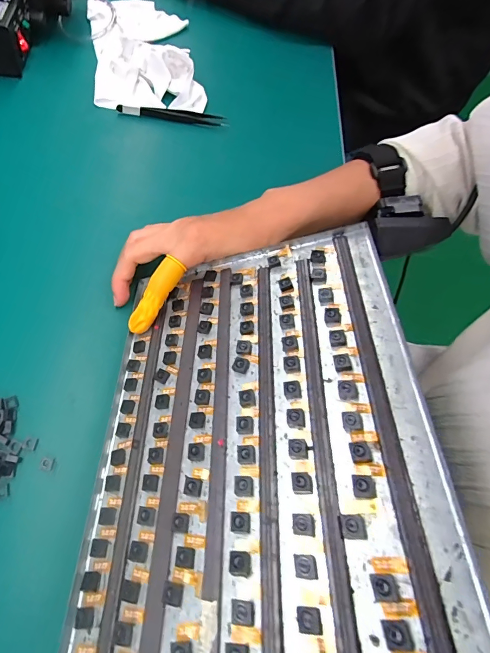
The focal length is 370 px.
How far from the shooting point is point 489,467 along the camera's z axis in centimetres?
22.9

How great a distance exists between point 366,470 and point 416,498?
0.067 feet

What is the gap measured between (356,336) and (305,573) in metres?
0.12

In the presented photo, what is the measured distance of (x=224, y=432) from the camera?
222 millimetres

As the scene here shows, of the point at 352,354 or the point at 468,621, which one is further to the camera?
the point at 352,354

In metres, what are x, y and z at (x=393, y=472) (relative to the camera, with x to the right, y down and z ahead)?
(0.060, 0.061, 0.187)

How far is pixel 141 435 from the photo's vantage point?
0.23m

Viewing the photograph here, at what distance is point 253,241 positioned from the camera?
0.29 meters

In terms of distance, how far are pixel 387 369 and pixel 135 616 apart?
0.567ft

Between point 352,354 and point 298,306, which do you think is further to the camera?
point 298,306

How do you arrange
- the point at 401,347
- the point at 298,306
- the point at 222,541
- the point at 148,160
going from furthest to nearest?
the point at 148,160, the point at 298,306, the point at 401,347, the point at 222,541

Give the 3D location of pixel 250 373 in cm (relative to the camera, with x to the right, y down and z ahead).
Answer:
(-0.2, 2.6, 23.8)

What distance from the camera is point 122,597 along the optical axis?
18.9 cm

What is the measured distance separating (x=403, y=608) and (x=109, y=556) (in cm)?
13.8

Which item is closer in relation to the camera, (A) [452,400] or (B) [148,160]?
(A) [452,400]

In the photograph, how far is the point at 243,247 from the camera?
0.29m

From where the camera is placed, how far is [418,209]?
327 millimetres

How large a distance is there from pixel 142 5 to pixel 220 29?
111 millimetres

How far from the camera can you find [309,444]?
20.5cm

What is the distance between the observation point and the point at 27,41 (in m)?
0.37

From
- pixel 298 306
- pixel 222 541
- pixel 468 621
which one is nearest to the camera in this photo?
pixel 468 621

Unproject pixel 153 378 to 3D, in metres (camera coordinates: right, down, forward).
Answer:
(-0.067, 0.033, 0.254)

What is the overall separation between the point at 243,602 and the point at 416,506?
84 millimetres
